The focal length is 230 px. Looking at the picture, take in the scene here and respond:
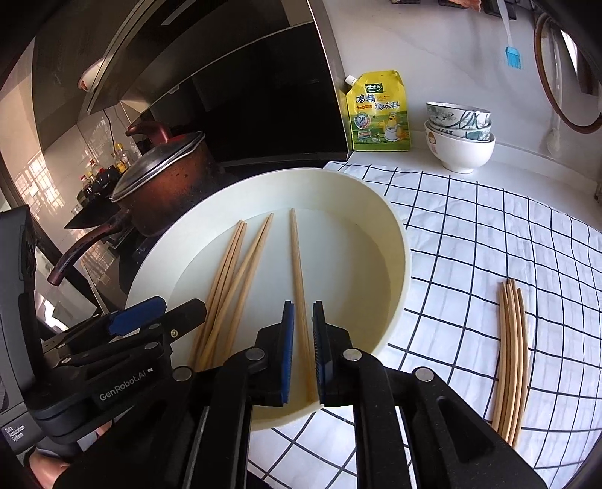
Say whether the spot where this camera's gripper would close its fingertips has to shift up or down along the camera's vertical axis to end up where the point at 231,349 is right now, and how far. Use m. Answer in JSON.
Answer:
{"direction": "down", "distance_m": 0.050}

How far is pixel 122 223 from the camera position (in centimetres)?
26.3

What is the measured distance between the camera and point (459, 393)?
13.5 centimetres

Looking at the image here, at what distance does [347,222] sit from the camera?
267 millimetres

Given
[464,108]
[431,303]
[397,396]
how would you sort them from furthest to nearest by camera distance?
[464,108] > [431,303] > [397,396]

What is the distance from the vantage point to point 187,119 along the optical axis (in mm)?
532

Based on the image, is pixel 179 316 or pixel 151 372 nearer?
pixel 151 372

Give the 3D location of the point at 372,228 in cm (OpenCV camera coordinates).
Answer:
(7.3, -3.0, 23.4)

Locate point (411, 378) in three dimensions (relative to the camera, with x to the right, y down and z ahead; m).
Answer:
(0.037, 0.041, 0.064)

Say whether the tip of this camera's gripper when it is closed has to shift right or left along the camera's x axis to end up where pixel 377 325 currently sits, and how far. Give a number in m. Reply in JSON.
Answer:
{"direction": "right", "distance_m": 0.061}

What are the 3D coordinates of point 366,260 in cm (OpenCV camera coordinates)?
(6.4, 0.4, 22.6)

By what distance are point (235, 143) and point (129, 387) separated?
1.971 feet

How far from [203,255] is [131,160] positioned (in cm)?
93.9

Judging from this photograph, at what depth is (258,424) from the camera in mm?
101

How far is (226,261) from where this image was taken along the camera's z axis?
27.4cm

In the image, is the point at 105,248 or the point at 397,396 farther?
the point at 105,248

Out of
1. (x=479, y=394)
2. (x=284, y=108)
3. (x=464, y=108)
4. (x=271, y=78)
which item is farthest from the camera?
(x=284, y=108)

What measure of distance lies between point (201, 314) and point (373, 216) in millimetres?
179

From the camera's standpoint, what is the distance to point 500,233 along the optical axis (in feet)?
0.725

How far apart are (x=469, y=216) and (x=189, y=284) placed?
0.386 metres

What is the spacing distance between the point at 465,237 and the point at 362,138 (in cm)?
30.8

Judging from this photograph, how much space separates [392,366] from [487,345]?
3.77 inches

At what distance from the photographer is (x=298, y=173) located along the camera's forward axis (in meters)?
0.276

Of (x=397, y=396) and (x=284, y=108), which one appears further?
(x=284, y=108)

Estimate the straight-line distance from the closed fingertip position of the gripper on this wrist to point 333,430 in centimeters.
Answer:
10.9

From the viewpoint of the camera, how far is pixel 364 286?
207mm

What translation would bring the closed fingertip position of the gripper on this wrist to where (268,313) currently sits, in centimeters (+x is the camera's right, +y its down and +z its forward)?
(-3.3, 1.8, 8.6)
